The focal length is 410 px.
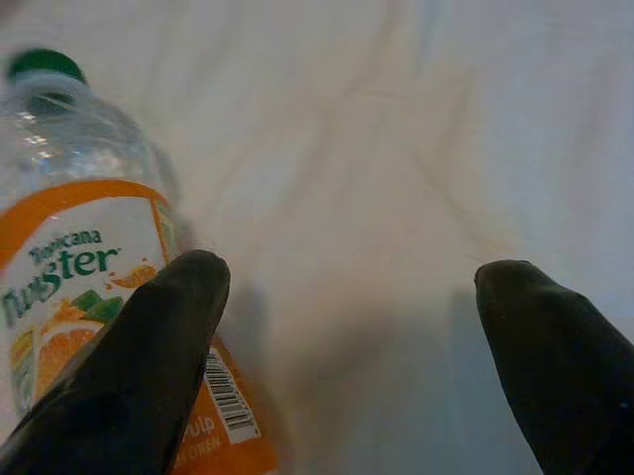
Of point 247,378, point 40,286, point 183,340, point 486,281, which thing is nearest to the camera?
point 183,340

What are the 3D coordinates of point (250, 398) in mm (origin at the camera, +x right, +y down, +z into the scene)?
(-23, 51, 130)

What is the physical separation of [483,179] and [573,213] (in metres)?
0.03

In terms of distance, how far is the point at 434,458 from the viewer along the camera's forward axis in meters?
0.12

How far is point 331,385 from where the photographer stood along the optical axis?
13.2cm

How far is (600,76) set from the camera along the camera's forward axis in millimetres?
164

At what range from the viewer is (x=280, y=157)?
171mm

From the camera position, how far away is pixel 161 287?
0.253 ft

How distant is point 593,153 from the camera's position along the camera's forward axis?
0.496 feet

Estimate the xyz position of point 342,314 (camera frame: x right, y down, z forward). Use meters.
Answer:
(0.008, 0.026, 0.140)

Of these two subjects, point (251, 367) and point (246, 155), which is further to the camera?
point (246, 155)

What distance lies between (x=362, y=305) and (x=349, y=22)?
14.1 centimetres

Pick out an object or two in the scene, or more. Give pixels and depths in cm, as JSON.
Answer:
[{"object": "bottle", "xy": [68, 268], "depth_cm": 11.7}]

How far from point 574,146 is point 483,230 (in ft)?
0.17

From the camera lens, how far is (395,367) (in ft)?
0.42

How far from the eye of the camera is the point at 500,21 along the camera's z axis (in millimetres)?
183

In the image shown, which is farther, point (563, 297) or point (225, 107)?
point (225, 107)

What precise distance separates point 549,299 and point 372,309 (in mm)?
70
